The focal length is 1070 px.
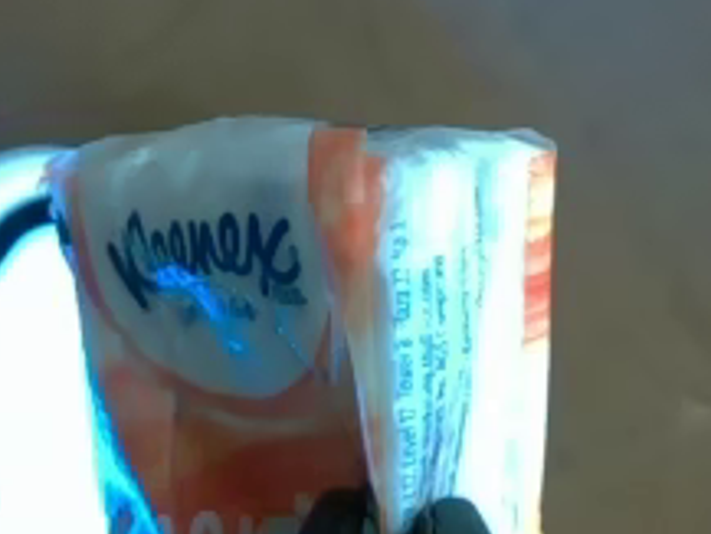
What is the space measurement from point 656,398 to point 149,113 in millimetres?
140

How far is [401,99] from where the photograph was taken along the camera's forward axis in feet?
0.770

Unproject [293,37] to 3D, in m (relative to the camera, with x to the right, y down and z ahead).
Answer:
(-0.014, -0.052, 0.236)

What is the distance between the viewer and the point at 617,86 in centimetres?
21.4

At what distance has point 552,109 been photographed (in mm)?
222

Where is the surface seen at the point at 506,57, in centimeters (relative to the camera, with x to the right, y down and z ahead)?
(3.2, -4.4, 22.0)

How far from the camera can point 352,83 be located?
0.237m

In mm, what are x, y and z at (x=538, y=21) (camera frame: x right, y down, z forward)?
(38, -50, 213)

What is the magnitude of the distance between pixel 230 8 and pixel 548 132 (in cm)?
7.7

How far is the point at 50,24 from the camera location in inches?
10.22

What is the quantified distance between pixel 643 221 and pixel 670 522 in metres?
0.087

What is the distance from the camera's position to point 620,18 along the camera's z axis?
0.675 feet

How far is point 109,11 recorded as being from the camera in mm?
252

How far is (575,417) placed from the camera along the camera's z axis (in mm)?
264

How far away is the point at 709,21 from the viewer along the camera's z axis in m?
0.200
